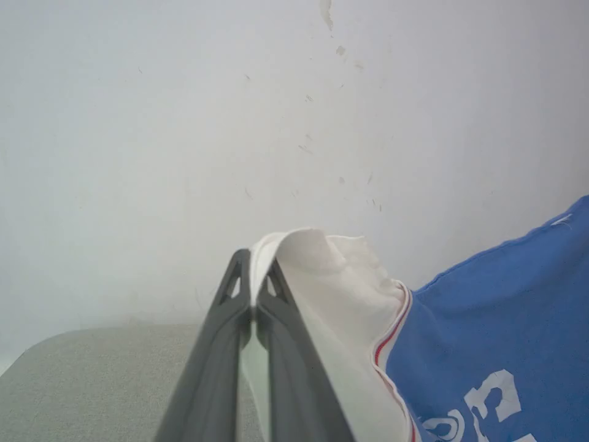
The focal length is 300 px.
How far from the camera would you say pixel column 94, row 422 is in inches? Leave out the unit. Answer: 13.6
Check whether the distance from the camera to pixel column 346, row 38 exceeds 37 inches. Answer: No
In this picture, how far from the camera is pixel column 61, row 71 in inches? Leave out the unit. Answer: 18.7
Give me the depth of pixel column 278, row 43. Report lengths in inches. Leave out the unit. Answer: 21.3
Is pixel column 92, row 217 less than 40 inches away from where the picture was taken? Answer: Yes
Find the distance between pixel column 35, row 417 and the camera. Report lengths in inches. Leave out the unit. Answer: 13.6
